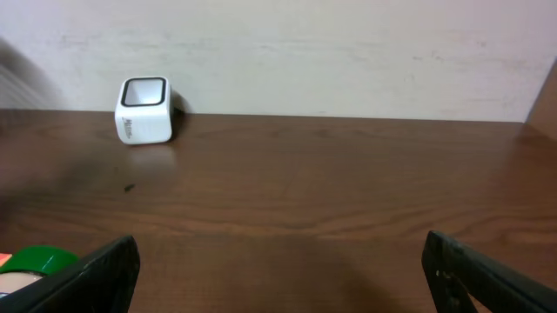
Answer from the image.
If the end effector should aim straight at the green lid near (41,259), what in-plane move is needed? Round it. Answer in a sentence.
Move 18 cm to the left and 9 cm down.

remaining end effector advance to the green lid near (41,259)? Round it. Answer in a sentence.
I'd say 9 cm.

